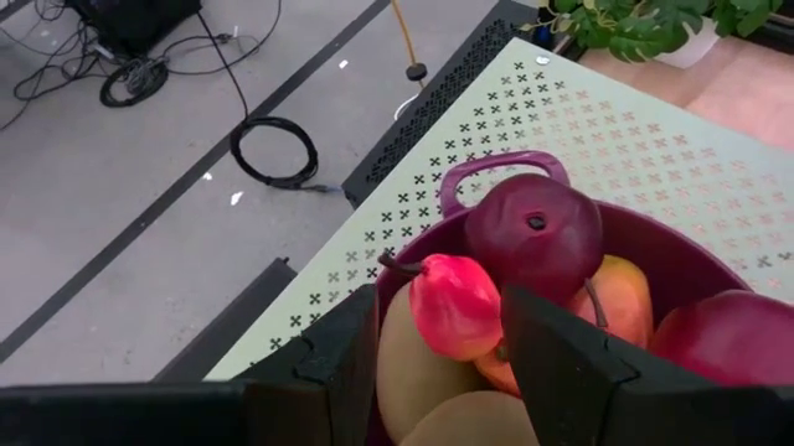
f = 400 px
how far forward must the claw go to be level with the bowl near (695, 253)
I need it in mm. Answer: 33
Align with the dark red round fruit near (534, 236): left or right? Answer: right
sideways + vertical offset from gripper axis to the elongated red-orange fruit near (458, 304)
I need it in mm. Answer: 5 right; 0 down
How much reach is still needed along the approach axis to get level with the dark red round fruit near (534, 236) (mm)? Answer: 13
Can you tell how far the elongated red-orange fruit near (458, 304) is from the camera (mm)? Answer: 106
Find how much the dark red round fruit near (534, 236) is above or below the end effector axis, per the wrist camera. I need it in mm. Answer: 13 up
